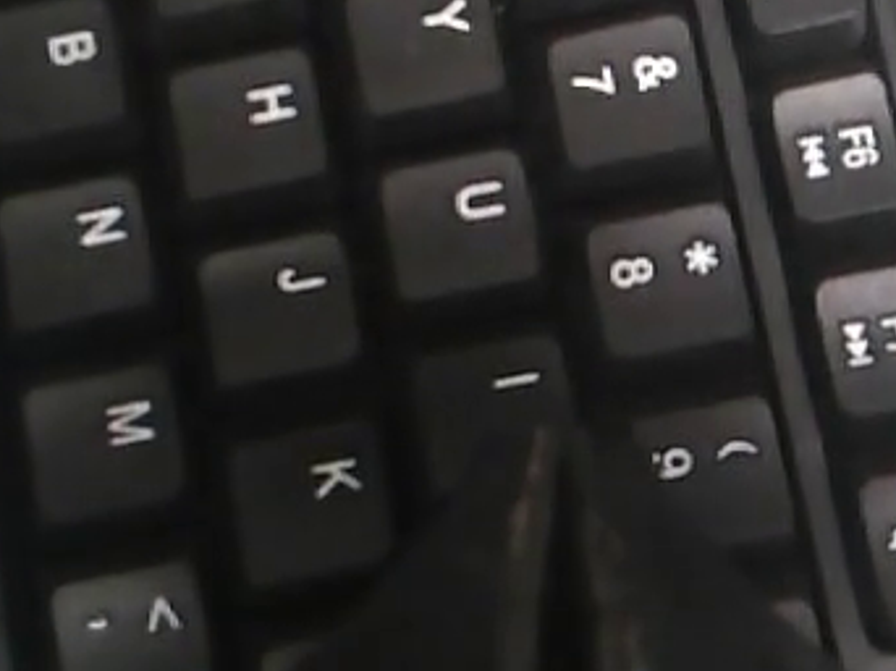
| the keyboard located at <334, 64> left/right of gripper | left |
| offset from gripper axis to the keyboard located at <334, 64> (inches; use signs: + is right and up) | [-0.9, 1.7] |
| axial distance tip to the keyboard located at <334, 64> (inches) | 1.1 |
